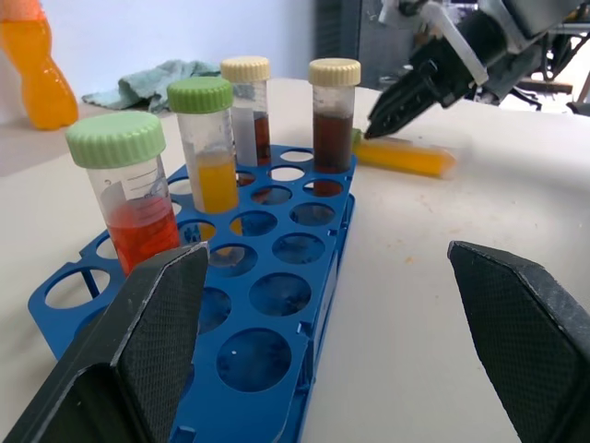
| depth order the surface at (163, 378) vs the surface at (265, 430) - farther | the surface at (265, 430) |
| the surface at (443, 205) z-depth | 313 millimetres |
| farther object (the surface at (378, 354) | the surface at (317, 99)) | the surface at (317, 99) |
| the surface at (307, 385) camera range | 164 millimetres |
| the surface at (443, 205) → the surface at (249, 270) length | 206 millimetres |
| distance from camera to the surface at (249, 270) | 176 millimetres |
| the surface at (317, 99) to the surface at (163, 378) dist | 211 millimetres |
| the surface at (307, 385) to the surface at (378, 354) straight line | 43 millimetres |
